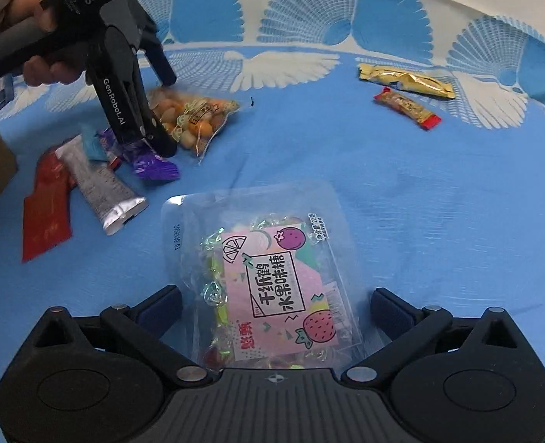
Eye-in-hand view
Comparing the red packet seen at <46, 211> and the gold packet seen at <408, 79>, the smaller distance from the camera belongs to the red packet.
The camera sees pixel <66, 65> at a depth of 16.1 centimetres.
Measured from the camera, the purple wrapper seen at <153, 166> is 20.5 centimetres away.
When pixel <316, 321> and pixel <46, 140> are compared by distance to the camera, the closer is pixel <316, 321>.
